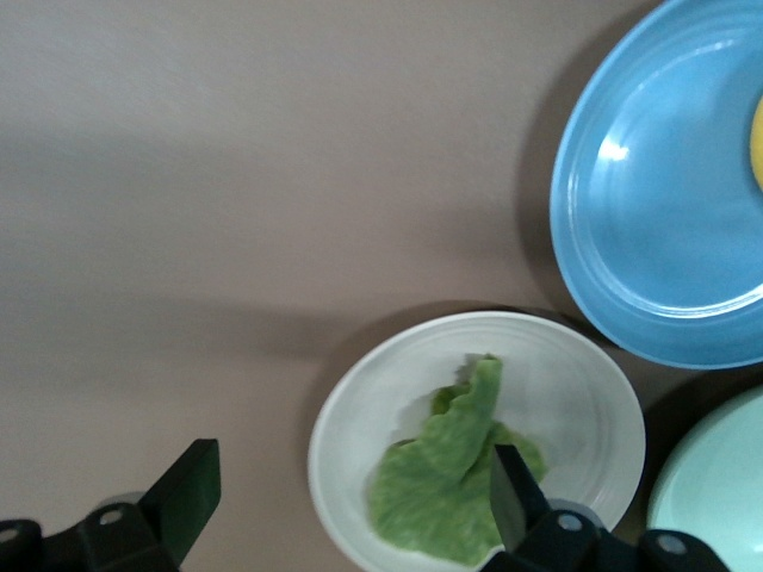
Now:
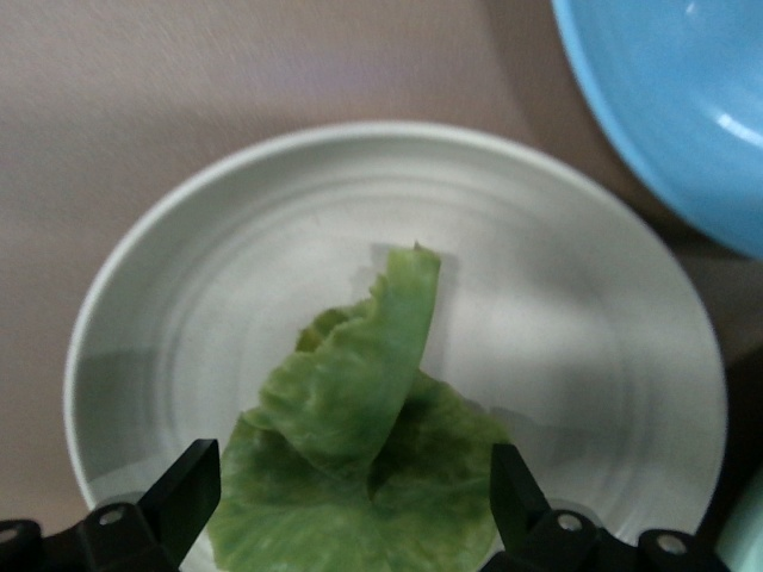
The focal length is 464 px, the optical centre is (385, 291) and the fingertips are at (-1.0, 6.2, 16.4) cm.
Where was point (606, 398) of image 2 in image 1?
[588, 425]
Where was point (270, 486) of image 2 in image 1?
[408, 486]
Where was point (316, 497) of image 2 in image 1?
[432, 490]
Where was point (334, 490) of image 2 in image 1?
[444, 485]
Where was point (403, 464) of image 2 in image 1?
[481, 467]
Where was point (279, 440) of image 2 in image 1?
[418, 458]
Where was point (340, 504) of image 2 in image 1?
[444, 493]
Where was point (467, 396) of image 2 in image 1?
[514, 426]
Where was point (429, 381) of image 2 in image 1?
[495, 422]
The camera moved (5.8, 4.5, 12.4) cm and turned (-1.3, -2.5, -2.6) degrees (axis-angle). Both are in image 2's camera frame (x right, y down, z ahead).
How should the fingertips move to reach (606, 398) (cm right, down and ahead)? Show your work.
Match in image 1: (588, 425)
Lens distortion: small
With the camera's turn undone = (588, 425) rotated by (1.3, 2.5, 2.6) degrees = (605, 426)
Disparity in y = 426 - 398 = 28 px
Pixels from centre = 426 - 291 = 135 px
Depth = (focal length * move down - pixels from centre * move ahead) / disparity = (464 * 4.5 - 135 * 12.4) / 28 = (2088 - 1674) / 28 = 414 / 28 = 14.8 cm
Right of the camera = (x - centre x) * depth / focal length = (606 - 385) * 14.8 / 464 = 7.0 cm
Down from the camera = (y - centre y) * depth / focal length = (398 - 291) * 14.8 / 464 = 3.4 cm
Offset = (right, down, depth) - fingertips = (7.0, 3.4, 14.8) - (-1.0, 6.2, 16.4) = (8.0, -2.8, -1.6) cm
Between the fingers? no
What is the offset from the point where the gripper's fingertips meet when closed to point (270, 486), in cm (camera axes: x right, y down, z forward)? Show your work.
Match in image 1: (408, 486)
Lens distortion: small
With the camera's turn undone = (408, 486) rotated by (1.3, 2.5, 2.6) degrees = (419, 476)
Disparity in x = 419 - 270 = 149 px
Pixels from centre = 419 - 385 = 34 px
Depth = (focal length * move right - pixels from centre * move ahead) / disparity = (464 * 5.8 - 34 * 12.4) / 149 = (2691.2 - 421.6) / 149 = 2269.6 / 149 = 15.2 cm
Right of the camera = (x - centre x) * depth / focal length = (270 - 385) * 15.2 / 464 = -3.8 cm
Down from the camera = (y - centre y) * depth / focal length = (486 - 291) * 15.2 / 464 = 6.4 cm
Offset = (right, down, depth) - fingertips = (-3.8, 6.4, 15.2) - (-1.0, 6.2, 16.4) = (-2.8, 0.2, -1.2) cm
Between the fingers? maybe
